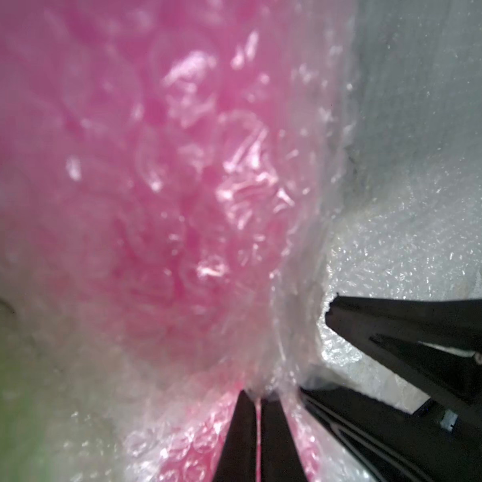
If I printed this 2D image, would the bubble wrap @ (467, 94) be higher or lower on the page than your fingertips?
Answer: Higher.
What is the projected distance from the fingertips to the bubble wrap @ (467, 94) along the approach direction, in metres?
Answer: Approx. 0.167 metres.
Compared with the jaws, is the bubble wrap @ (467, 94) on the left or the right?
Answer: Right!
